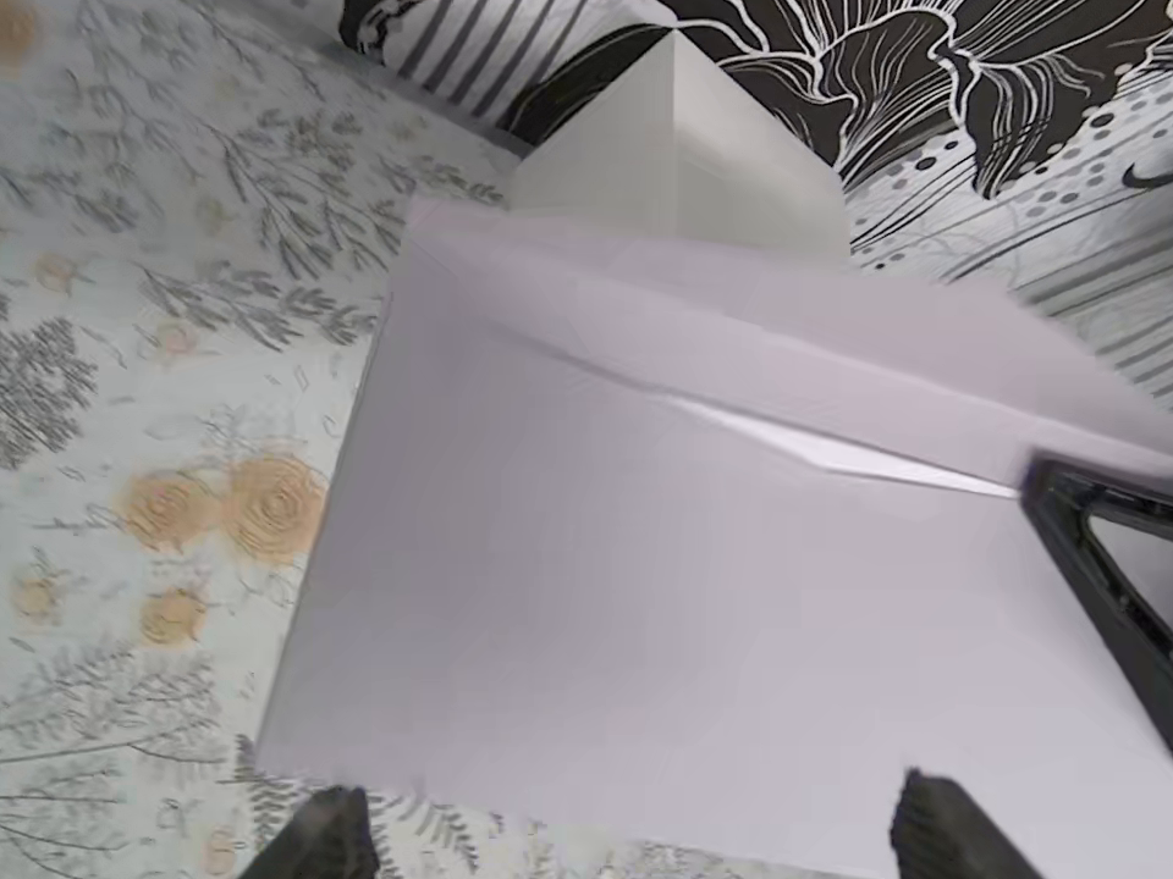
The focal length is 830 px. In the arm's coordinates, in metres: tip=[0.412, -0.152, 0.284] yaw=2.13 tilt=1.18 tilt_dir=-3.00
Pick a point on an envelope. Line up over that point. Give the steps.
Envelope: pixel (701, 603)
Spot straight below the gripper: (8, 855)
Gap right in the picture ≈ 0.069 m
Gap up in the picture ≈ 0.044 m
Picture right, in the arm's axes = (cos(yaw), sin(yaw)) = (cos(2.13), sin(2.13)) = (-0.531, 0.848)
Picture up, in the arm's axes = (-sin(yaw), cos(yaw)) = (-0.848, -0.531)
Move = gap right * picture right + gap up * picture up = 0.069 * (-0.531, 0.848) + 0.044 * (-0.848, -0.531) = (-0.074, 0.035) m
Target = tip + move = (0.412, -0.152) + (-0.074, 0.035) = (0.338, -0.117) m
Distance to move = sqrt((-0.074)^2 + 0.035^2) = 0.082 m
Lined up already (within 0.02 m)? 0.082 >= 0.02, so no
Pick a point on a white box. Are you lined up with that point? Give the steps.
White box: pixel (677, 145)
Spot straight below the gripper: (8, 855)
Gap right in the picture ≈ 0.158 m
Gap up in the picture ≈ 0.286 m
Picture right, in the arm's axes = (cos(yaw), sin(yaw)) = (cos(2.13), sin(2.13)) = (-0.531, 0.848)
Picture up, in the arm's axes = (-sin(yaw), cos(yaw)) = (-0.848, -0.531)
Move = gap right * picture right + gap up * picture up = 0.158 * (-0.531, 0.848) + 0.286 * (-0.848, -0.531) = (-0.326, -0.018) m
Target = tip + move = (0.412, -0.152) + (-0.326, -0.018) = (0.086, -0.170) m
Distance to move = sqrt((-0.326)^2 + (-0.018)^2) = 0.326 m
Lined up (within 0.02 m)? 0.326 >= 0.02, so no
